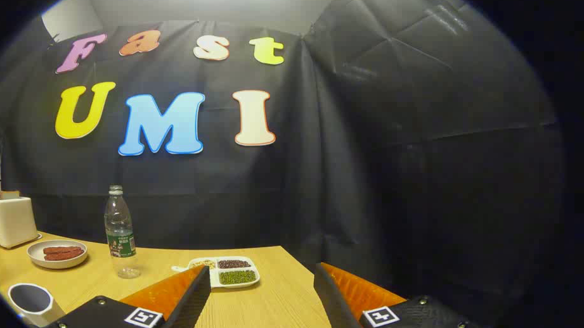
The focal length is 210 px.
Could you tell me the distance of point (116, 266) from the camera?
24.2 cm

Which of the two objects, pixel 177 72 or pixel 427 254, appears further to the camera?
pixel 177 72

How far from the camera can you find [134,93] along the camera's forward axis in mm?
595

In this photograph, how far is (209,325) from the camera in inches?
6.16

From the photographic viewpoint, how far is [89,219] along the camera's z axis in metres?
0.439

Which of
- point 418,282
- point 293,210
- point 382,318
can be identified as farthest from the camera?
point 293,210

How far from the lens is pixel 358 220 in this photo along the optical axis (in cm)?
63.9

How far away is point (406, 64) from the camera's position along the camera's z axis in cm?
51.5

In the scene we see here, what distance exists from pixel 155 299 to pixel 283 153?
0.754 meters

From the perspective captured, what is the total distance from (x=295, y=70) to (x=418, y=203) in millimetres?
794

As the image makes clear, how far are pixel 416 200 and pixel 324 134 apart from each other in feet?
1.363

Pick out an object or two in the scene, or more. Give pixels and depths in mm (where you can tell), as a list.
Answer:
- shallow plate (57,254)
- divided tray (228,272): 300 mm
- bottle (120,233): 277 mm
- cup (31,301)
- white toaster (11,221)

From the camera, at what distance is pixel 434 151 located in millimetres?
473

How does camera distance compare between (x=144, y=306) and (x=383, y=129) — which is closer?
(x=144, y=306)

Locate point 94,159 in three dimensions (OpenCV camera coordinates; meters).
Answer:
(-0.687, -0.046, 0.485)

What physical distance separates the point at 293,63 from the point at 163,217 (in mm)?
934

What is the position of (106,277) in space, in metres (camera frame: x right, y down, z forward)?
(-0.340, 0.233, 0.207)

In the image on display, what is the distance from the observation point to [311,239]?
69.1cm
